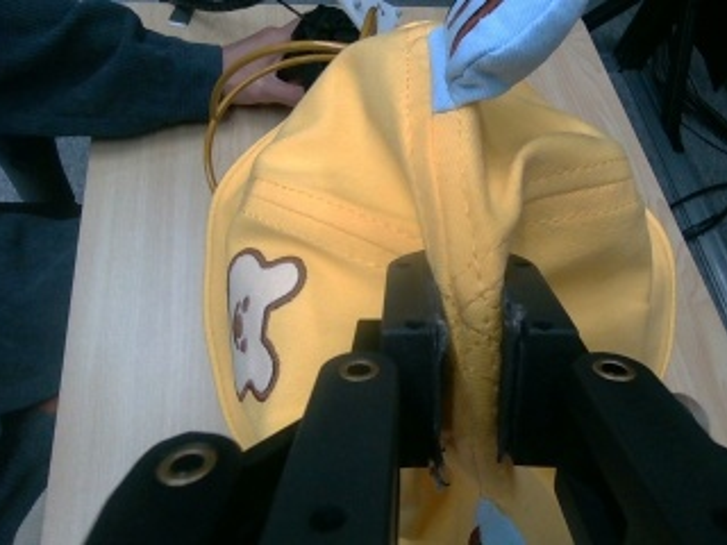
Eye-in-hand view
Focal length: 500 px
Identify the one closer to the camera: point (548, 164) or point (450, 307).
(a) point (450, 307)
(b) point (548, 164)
a

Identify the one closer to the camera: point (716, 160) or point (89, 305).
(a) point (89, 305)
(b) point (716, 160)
a

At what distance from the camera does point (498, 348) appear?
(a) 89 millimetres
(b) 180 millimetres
a

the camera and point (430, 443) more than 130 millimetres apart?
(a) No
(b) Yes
a

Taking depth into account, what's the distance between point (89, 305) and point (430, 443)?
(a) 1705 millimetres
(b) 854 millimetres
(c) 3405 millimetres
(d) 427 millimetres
d

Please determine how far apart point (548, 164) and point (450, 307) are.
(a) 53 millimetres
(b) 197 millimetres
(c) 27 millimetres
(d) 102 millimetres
a

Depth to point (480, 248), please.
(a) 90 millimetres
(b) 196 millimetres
a

